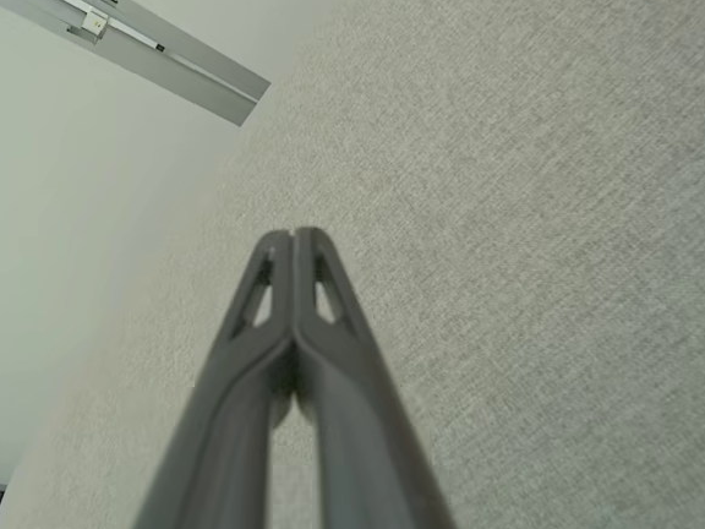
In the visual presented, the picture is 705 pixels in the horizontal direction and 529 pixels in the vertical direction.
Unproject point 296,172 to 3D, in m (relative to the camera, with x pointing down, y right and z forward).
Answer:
(-0.051, -0.031, 0.333)

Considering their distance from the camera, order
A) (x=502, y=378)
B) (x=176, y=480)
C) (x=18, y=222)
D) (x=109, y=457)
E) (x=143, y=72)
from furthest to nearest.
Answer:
(x=18, y=222)
(x=143, y=72)
(x=109, y=457)
(x=502, y=378)
(x=176, y=480)

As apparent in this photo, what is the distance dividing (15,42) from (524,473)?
0.71m

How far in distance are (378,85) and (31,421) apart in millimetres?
1086

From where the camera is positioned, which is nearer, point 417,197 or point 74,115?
point 417,197

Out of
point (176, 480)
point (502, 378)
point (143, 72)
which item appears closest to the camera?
point (176, 480)

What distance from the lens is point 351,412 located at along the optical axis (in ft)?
0.24

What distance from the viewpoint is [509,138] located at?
219 millimetres

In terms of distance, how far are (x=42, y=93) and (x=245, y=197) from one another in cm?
47.6

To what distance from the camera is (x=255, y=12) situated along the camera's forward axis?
69.1cm

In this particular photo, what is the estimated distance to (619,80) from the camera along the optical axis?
194mm

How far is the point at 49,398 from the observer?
3.521ft

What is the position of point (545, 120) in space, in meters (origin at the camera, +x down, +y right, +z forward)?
(-0.048, 0.064, 0.210)

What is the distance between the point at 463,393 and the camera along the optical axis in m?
0.20

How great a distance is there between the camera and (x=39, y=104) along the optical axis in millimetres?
703

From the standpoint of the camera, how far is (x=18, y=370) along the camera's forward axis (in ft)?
3.32

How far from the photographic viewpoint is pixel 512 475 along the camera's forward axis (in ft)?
0.60

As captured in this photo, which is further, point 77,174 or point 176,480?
point 77,174

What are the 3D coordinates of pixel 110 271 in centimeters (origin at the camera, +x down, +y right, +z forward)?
(1.3, -37.2, 90.7)

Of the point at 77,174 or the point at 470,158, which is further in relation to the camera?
the point at 77,174

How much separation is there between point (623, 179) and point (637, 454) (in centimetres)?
7.4

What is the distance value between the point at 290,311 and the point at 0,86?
757 millimetres
